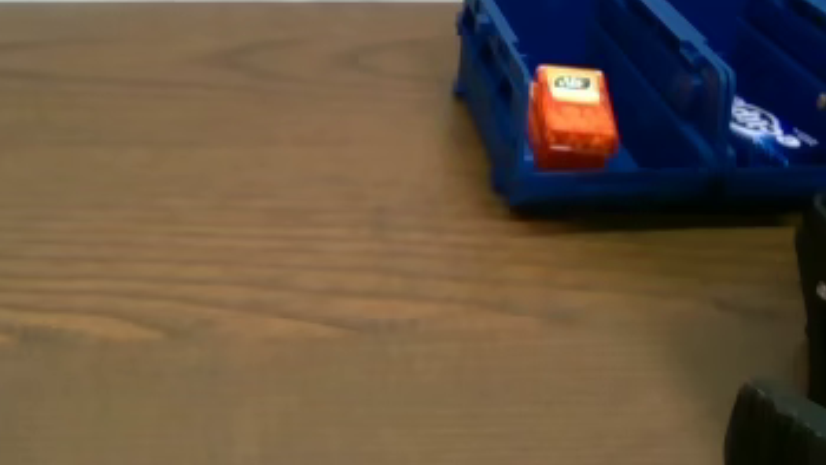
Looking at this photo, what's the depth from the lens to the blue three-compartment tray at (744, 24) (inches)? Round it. Depth: 19 in.
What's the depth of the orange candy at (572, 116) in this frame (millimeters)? About 384 mm from the camera.
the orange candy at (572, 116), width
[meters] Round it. Probably around 0.04 m.
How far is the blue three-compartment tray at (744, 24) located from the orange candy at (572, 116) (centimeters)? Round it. Looks like 19 cm.
